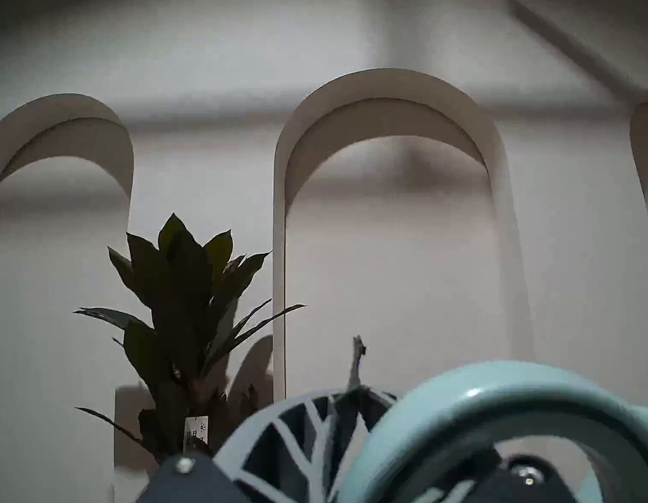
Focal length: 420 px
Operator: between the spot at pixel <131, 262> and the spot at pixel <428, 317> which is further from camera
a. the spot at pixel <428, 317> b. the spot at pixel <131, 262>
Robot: a. the spot at pixel <428, 317>
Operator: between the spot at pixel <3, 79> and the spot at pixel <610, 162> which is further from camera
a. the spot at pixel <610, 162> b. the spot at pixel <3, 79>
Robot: b. the spot at pixel <3, 79>
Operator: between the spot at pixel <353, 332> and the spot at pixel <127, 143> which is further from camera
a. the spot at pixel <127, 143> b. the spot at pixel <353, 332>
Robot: a. the spot at pixel <127, 143>
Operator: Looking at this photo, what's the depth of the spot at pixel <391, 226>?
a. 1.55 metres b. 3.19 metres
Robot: a. 1.55 metres
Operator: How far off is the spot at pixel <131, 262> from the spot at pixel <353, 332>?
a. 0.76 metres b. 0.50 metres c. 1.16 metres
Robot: a. 0.76 metres
